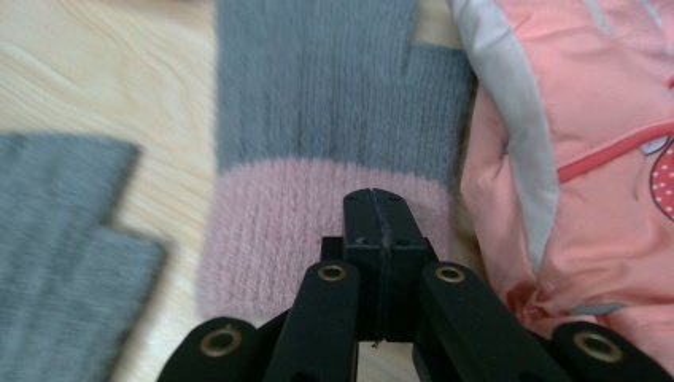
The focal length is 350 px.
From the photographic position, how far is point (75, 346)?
123mm

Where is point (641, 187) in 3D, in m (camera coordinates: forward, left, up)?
(0.088, -0.078, 0.001)

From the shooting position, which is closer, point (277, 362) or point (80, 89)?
point (277, 362)

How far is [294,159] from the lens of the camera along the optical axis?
0.142 m

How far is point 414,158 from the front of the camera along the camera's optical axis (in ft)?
0.453

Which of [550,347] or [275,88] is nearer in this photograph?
[550,347]

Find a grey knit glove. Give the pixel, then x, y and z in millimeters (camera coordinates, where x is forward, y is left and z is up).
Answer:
(326, 126), at (146, 4, 27)

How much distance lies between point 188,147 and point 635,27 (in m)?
0.160

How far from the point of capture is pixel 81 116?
0.512 ft

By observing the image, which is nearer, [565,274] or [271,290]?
[565,274]

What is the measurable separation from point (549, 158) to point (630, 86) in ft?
0.098

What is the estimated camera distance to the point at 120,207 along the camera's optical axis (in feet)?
0.459

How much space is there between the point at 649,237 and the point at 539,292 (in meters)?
0.029

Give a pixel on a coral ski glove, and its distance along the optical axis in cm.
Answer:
(587, 144), 8.9 cm

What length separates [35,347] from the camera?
12.4 centimetres

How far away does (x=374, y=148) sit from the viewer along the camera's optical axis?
141 mm

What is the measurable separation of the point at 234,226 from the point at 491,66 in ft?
0.344

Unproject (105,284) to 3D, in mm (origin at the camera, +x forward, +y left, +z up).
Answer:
(130, 87, -35)

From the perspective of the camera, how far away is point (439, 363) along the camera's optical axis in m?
0.064
